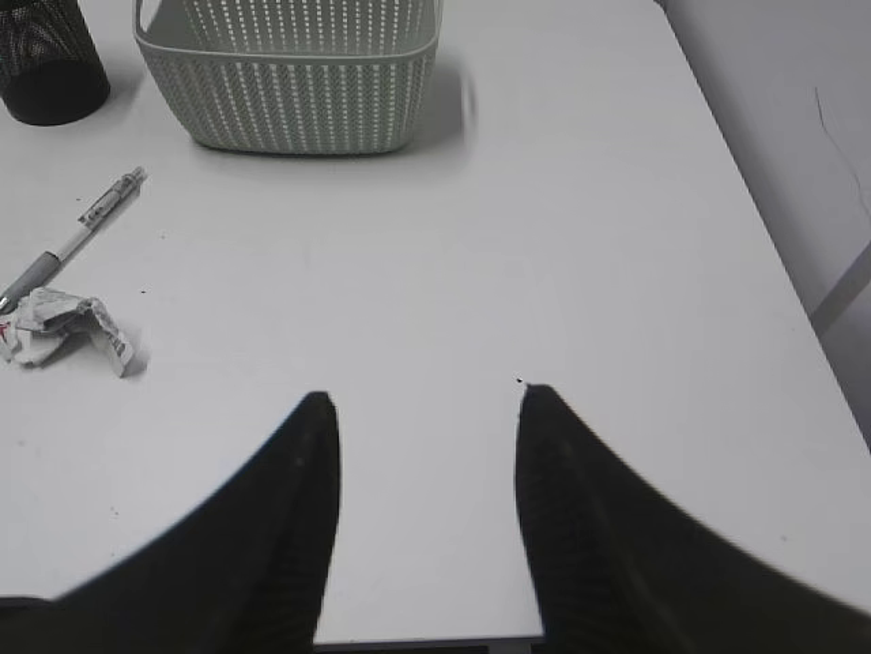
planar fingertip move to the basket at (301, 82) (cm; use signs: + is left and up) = [8, 2]
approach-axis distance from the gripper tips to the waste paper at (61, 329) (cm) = 24
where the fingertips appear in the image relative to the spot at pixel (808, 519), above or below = above
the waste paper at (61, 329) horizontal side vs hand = left
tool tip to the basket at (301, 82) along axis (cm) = 36
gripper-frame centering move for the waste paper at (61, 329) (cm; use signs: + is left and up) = [20, -10]
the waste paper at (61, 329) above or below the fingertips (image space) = above
